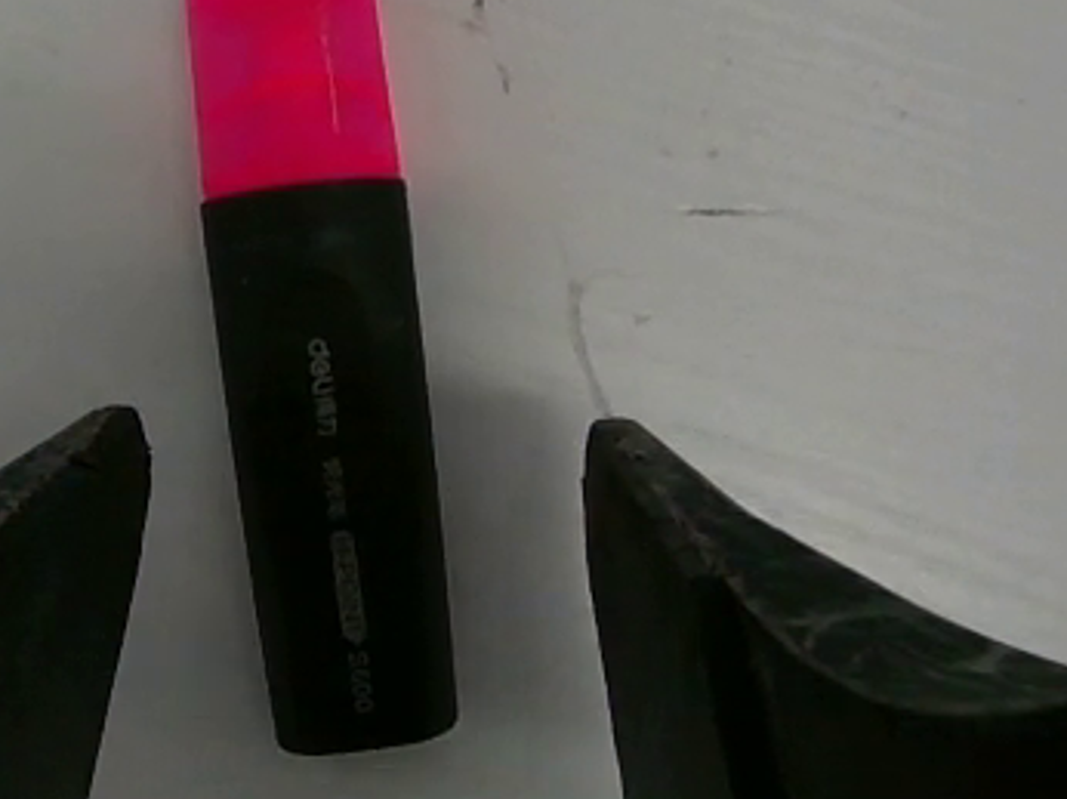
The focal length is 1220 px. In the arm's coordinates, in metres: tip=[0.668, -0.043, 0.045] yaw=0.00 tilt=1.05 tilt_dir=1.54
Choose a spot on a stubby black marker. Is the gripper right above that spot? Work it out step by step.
Stubby black marker: pixel (306, 217)
Where the gripper would land: (359, 445)
Error right in the image ≈ -0.007 m
Error up in the image ≈ 0.028 m
Image right, in the arm's axes = (cos(yaw), sin(yaw)) = (cos(0.00), sin(0.00)) = (1.000, 0.000)
Image up, in the arm's axes = (-sin(yaw), cos(yaw)) = (0.000, 1.000)
Move = error right × image right + error up × image up = -0.007 × (1.000, 0.000) + 0.028 × (0.000, 1.000) = (-0.007, 0.028) m
New position = tip + move = (0.668, -0.043) + (-0.007, 0.028) = (0.661, -0.015) m
Length of the move = √((-0.007)² + 0.028²) = 0.029 m
Lined up (within 0.02 m)? 0.029 ≥ 0.02, so no
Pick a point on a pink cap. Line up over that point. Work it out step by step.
Pink cap: pixel (291, 97)
Where the gripper would land: (359, 445)
Error right in the image ≈ -0.009 m
Error up in the image ≈ 0.044 m
Image right, in the arm's axes = (cos(yaw), sin(yaw)) = (cos(0.00), sin(0.00)) = (1.000, 0.000)
Image up, in the arm's axes = (-sin(yaw), cos(yaw)) = (0.000, 1.000)
Move = error right × image right + error up × image up = -0.009 × (1.000, 0.000) + 0.044 × (0.000, 1.000) = (-0.009, 0.044) m
New position = tip + move = (0.668, -0.043) + (-0.009, 0.044) = (0.659, 0.001) m
Length of the move = √((-0.009)² + 0.044²) = 0.045 m
Lined up before moving (within 0.02 m)? 0.045 ≥ 0.02, so no
